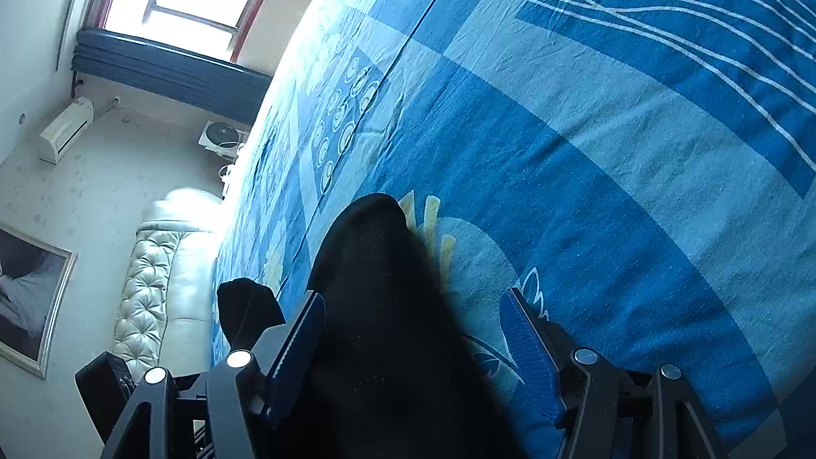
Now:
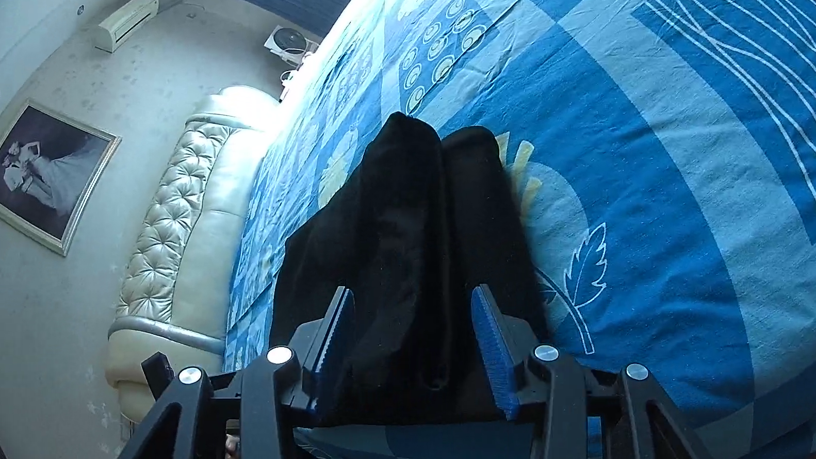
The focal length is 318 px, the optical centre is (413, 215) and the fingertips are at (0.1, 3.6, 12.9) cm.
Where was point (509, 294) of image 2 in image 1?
[450, 372]
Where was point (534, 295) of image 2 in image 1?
[475, 368]
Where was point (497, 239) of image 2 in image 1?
[415, 317]
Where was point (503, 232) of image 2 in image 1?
[425, 306]
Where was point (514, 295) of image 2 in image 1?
[456, 373]
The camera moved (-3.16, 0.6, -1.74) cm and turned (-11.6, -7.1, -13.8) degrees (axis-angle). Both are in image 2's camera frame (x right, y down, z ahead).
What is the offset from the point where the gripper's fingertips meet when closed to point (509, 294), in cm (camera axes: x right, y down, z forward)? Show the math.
Same point in image 1: (450, 372)
Lens distortion: too large to triangulate
Depth ≈ 14.0 cm
Right of the camera ≈ 4.5 cm
Down from the camera ≈ 3.7 cm
Offset = (right, down, depth) − fingertips = (4.5, 3.7, 14.0) − (0.1, 3.6, 12.9) = (4.4, 0.1, 1.1) cm
If I closed now, would that point be between the fingertips? maybe
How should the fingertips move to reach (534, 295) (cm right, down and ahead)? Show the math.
Same point in image 1: (475, 368)
Lens distortion: too large to triangulate
Depth ≈ 13.6 cm
Right of the camera ≈ 5.6 cm
Down from the camera ≈ 3.7 cm
Offset = (right, down, depth) − fingertips = (5.6, 3.7, 13.6) − (0.1, 3.6, 12.9) = (5.5, 0.1, 0.7) cm
If I closed now, would that point be between the fingertips? no
